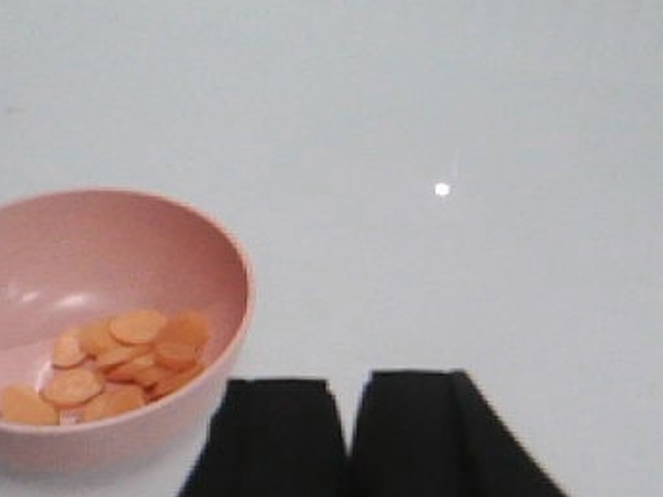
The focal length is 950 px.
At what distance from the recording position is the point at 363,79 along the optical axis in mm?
614

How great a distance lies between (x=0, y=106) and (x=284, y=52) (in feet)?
0.614

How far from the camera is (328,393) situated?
113mm

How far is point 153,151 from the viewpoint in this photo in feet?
1.765

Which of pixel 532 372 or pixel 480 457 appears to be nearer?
pixel 480 457

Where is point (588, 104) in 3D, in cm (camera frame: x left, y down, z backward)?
(-16.6, -9.3, -61.0)

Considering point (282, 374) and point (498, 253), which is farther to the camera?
point (498, 253)

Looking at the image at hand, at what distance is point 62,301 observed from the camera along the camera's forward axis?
1.371 ft

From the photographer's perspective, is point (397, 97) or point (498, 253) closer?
point (498, 253)

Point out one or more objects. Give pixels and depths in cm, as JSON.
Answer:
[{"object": "ham", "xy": [110, 365], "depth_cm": 38.9}]

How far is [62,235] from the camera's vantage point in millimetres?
413

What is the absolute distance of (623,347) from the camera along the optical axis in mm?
445

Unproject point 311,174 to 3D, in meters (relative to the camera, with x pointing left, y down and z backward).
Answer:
(0.011, -0.042, -0.530)

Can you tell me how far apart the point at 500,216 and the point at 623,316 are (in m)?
0.087

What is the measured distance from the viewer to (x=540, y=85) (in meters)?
0.626

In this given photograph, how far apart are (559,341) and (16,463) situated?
0.797 feet

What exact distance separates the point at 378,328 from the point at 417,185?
0.117m

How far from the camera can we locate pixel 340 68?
0.626m
